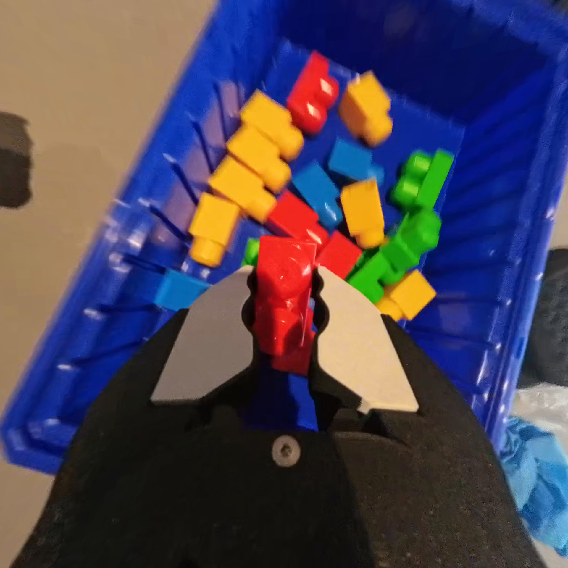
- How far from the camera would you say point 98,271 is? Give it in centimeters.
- about 13.3 cm
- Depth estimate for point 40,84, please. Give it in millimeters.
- about 231 mm
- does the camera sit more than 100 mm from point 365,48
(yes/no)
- yes
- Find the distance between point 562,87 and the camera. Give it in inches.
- about 7.7 in
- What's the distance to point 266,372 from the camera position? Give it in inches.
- about 9.2 in
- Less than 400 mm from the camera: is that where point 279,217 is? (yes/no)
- yes
